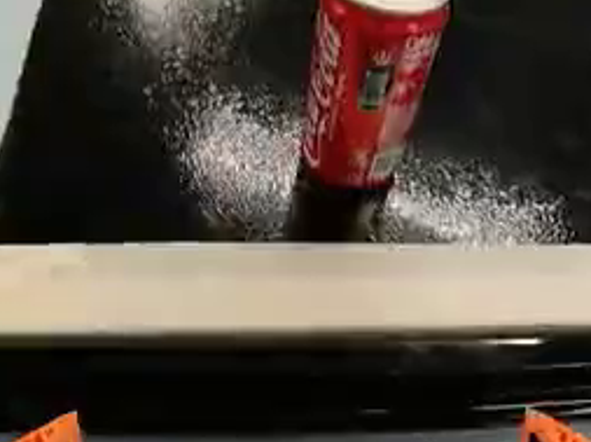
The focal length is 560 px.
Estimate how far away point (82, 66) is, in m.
0.352
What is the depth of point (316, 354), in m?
0.265
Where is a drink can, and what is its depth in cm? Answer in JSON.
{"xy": [379, 66], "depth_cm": 24.8}
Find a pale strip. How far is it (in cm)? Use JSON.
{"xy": [370, 293], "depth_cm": 27.7}
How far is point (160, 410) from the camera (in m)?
0.249
